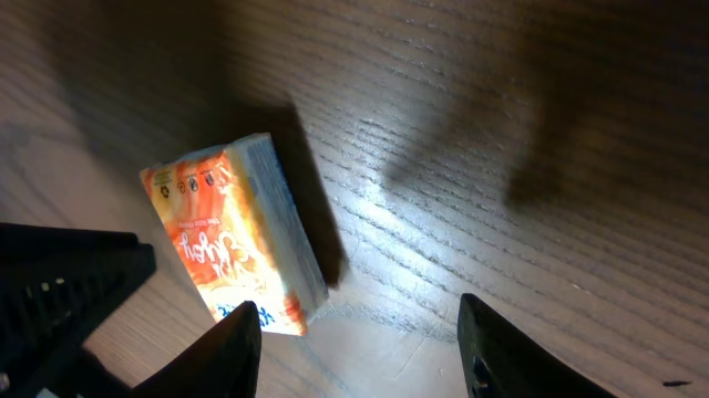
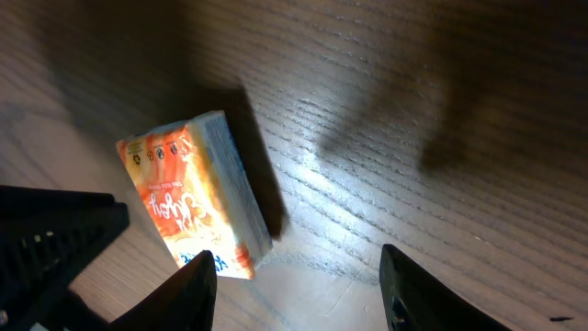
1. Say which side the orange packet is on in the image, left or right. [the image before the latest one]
left
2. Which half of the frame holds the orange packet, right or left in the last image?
left
